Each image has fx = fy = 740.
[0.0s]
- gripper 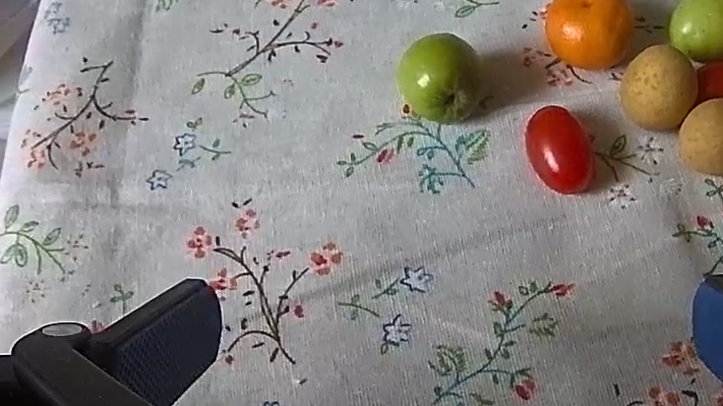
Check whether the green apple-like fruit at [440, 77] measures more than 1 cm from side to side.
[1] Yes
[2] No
[1]
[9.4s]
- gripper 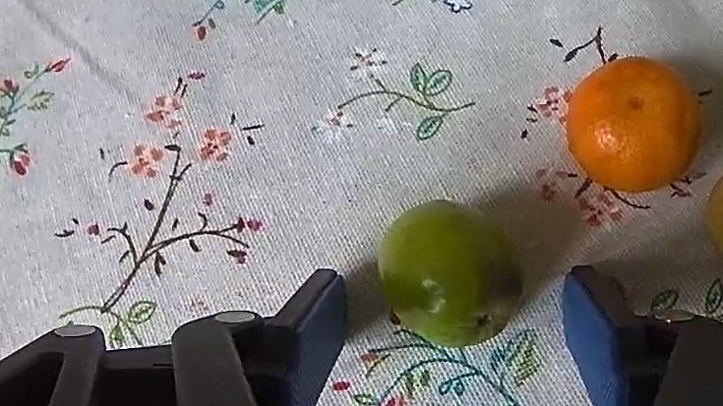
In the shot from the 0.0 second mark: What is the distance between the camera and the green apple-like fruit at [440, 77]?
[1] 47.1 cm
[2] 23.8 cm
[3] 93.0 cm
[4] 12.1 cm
[2]
